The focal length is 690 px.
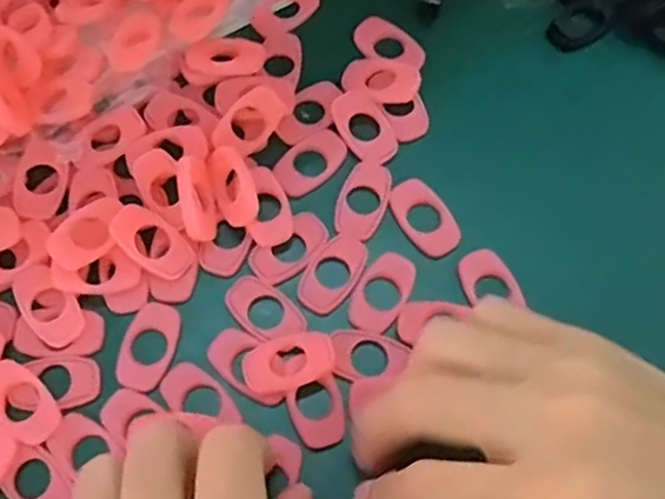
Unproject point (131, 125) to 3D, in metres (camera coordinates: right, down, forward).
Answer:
(-0.080, -0.050, 0.271)

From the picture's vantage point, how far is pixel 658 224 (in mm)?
657

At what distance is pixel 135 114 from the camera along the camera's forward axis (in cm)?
27.4

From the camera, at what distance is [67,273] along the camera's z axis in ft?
0.812

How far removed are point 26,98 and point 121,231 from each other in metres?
0.077

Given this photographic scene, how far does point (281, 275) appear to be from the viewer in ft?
0.851

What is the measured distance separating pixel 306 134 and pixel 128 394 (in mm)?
123

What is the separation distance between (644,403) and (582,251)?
1.801ft

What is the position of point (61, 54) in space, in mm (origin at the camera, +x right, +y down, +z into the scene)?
(-112, -81, 280)

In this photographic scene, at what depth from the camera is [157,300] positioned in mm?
255

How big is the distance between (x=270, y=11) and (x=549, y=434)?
8.33 inches

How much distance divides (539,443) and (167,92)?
195 mm

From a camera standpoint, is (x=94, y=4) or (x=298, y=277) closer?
(x=298, y=277)

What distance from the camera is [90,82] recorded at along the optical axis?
27.3 centimetres

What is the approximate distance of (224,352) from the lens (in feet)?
0.814

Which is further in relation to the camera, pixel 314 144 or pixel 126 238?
pixel 314 144

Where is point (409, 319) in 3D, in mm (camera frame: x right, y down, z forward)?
(28, 26, 254)

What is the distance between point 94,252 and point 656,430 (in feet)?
0.624

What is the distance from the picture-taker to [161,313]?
254 millimetres

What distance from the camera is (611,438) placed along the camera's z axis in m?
0.170

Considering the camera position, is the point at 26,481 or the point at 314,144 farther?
the point at 314,144
